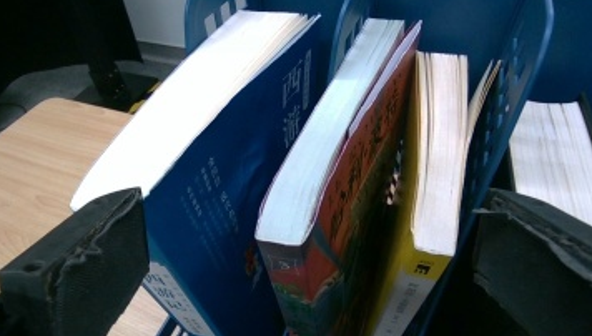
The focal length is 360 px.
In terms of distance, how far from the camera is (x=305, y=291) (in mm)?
134

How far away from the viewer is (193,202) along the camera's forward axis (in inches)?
6.18

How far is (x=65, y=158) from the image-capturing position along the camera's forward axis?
496mm

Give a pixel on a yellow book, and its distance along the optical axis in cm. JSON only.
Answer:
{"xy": [428, 228], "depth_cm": 13.9}

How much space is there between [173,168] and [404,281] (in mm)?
106

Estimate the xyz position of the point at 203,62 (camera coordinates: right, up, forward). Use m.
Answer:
(-0.049, 0.056, 0.192)

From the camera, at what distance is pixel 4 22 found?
51.29 inches

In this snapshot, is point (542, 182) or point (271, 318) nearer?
point (542, 182)

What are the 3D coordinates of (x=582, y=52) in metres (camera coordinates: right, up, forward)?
(0.160, 0.065, 0.211)

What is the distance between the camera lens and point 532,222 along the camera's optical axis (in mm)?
74

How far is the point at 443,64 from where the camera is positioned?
216 millimetres

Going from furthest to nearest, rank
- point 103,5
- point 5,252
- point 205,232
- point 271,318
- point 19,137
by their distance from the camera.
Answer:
point 103,5 → point 19,137 → point 5,252 → point 271,318 → point 205,232

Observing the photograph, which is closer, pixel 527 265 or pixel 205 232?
pixel 527 265

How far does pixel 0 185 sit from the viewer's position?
18.24 inches

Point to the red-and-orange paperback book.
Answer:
(326, 228)

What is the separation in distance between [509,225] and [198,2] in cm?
18.4

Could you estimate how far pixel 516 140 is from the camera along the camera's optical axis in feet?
0.632

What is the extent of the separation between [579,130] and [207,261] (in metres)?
0.205

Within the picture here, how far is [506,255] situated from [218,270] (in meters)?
0.140
